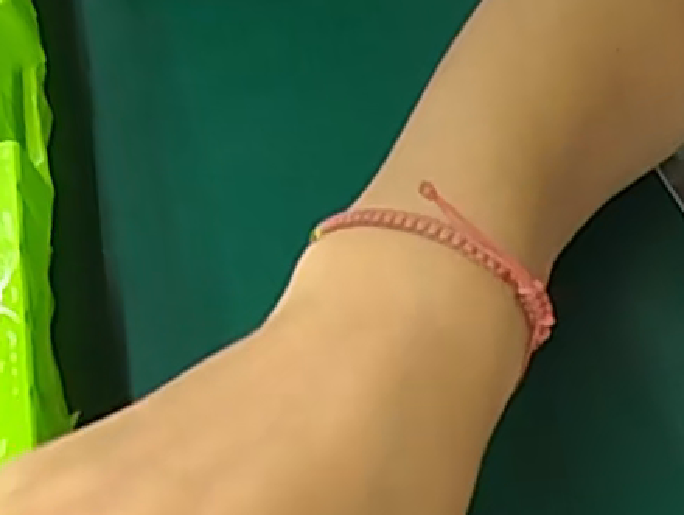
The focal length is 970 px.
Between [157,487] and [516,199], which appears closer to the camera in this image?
[157,487]

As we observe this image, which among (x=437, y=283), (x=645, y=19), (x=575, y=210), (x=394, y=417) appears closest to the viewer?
(x=394, y=417)

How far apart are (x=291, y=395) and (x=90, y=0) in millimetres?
256

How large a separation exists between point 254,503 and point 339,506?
0.55 inches

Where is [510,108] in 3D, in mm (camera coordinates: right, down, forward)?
(40, -36, 229)

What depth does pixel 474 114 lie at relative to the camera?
22.8cm

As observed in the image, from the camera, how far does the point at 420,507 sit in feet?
0.54

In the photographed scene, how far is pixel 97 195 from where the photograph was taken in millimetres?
311

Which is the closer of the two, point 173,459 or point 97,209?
point 173,459

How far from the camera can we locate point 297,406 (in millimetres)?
161

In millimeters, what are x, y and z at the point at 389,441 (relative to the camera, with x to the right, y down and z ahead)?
(8, 30, 161)

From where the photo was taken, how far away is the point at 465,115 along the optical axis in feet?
0.75

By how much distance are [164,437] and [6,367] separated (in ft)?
0.23

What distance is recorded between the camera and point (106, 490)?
0.15 metres

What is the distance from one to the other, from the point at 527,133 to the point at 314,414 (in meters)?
0.10

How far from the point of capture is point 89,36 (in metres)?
0.35

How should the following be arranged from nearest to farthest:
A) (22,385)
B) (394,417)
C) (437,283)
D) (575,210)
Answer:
(394,417)
(437,283)
(22,385)
(575,210)

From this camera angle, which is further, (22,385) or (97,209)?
(97,209)

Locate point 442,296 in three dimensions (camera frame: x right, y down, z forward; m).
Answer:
(0.019, 0.007, 0.183)

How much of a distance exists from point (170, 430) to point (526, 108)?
0.12 meters

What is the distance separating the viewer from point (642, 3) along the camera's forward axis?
0.26m

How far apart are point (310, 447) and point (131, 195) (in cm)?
17.8

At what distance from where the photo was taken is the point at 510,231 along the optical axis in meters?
0.20
